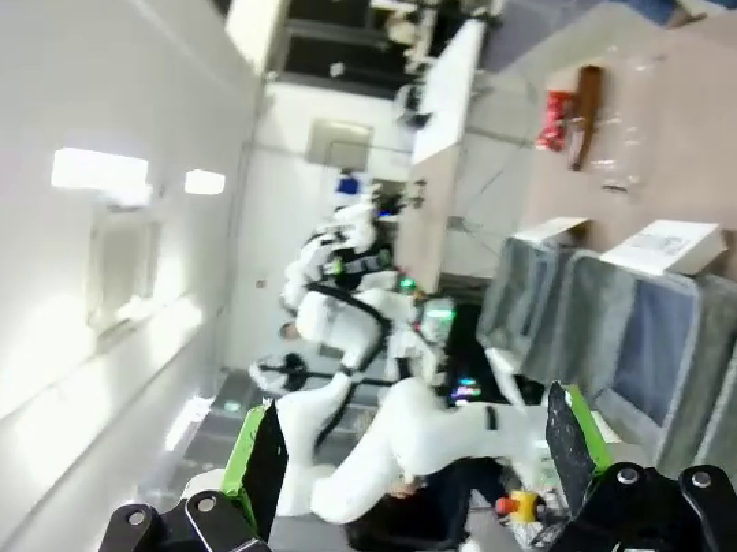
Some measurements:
[request] Of pixel (159, 157) and pixel (373, 161), which one is farther from the camera?
a) pixel (373, 161) b) pixel (159, 157)
[reply] a)
[request] Find the distance between pixel (175, 529) and the camera.
a) 0.09 meters b) 0.06 meters c) 0.03 meters d) 0.02 meters
[reply] a)
[request] how about pixel (353, 125), is it farther than 3 meters from the camera
a) Yes b) No
[reply] a)
[request] Say the depth of pixel (497, 55).
a) 17.39 meters b) 8.62 meters c) 35.11 meters d) 4.27 meters
[reply] d)
